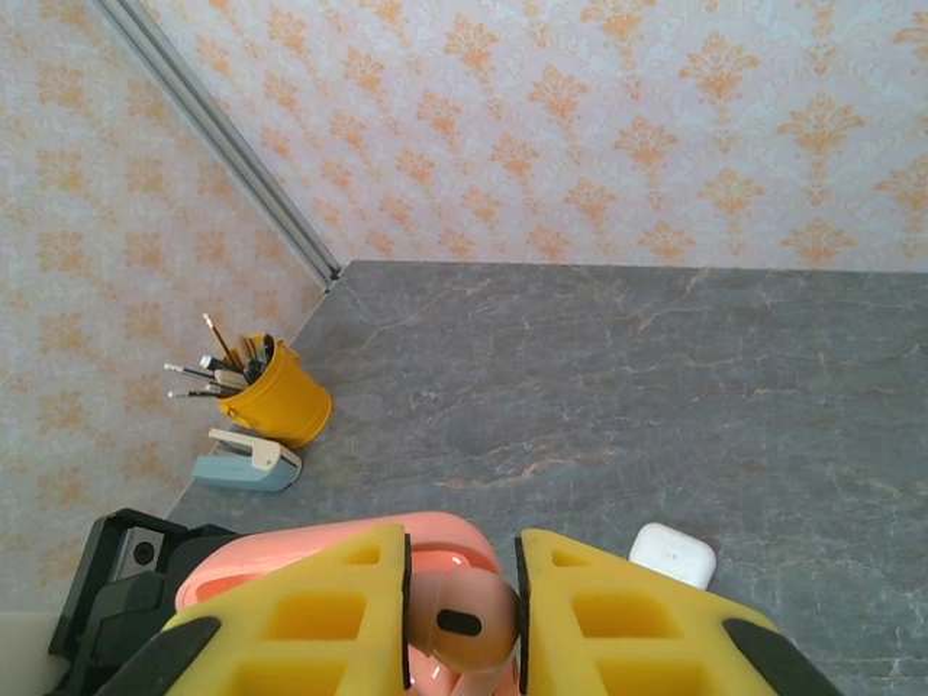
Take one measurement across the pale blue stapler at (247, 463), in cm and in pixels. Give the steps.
True size ≈ 6.1 cm
Edges: (242, 490), (254, 437)
Size in pixels = √((254 − 242)² + (490 − 437)²) = 54 px
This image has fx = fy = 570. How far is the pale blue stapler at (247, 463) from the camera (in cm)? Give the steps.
Distance = focal length × true size ÷ size in pixels = 570 × 6.1 ÷ 54 = 64.4 cm
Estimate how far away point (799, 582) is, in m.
0.398
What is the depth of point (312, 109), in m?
0.699
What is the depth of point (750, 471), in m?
0.460
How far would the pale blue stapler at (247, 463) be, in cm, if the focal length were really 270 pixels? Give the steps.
Distance = focal length × true size ÷ size in pixels = 270 × 6.1 ÷ 54 = 30.5 cm
